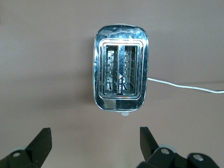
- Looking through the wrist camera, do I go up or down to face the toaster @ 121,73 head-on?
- Up
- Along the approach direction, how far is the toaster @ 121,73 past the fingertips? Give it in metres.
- 0.264m
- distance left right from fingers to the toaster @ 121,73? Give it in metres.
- Right: 0.056m
